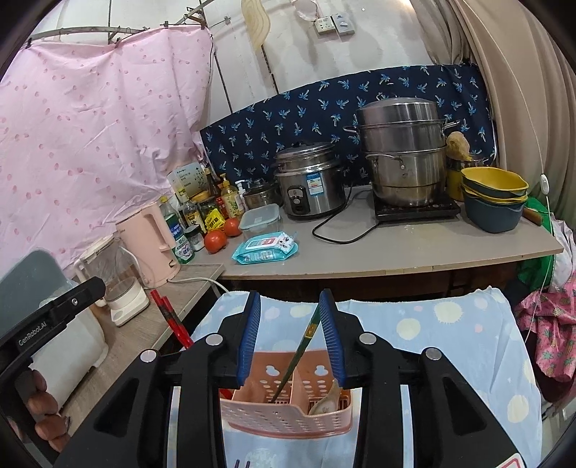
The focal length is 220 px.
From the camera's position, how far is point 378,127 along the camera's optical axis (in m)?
0.530

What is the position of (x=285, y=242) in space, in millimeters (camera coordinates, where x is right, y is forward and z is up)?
(-12, 653, -3)

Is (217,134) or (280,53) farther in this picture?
(217,134)

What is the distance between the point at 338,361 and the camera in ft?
0.238

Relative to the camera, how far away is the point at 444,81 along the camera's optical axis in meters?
0.585

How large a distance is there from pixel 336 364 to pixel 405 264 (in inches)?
18.33

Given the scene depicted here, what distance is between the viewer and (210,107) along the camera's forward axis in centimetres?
107.4

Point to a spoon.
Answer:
(325, 398)

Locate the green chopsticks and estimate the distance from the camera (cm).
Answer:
[300,345], 19.6 cm

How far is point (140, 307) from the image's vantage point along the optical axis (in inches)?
19.84

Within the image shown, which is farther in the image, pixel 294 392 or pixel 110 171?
pixel 110 171

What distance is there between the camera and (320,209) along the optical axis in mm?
790

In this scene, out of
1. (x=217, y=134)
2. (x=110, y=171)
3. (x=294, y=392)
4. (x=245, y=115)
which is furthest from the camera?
(x=217, y=134)

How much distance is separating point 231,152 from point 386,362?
121.3 cm

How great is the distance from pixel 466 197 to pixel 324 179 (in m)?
0.481

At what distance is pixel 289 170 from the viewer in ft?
2.484

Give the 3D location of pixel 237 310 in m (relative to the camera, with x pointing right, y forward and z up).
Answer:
(-0.126, 0.507, -0.165)

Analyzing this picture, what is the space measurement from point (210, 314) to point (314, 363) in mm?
373

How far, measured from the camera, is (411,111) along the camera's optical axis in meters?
0.450
